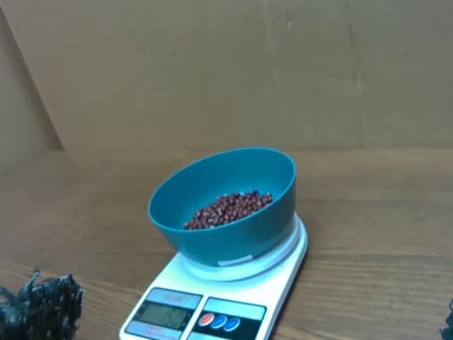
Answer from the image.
Question: After a 60 cm push forward along its pointing axis, is the end effector still shy of the bowl located at (247,241)? Return JSON.
Answer: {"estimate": false}

Question: Operator check: the bowl located at (247,241) left or right of TCP? Return JSON.
Answer: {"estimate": "left"}

Question: The scale located at (188,319) — how much sideways and how much up or down to line up? I need it in cm. Return JSON. Use signs: + is right and down.
Answer: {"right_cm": -8.0, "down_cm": 22.7}

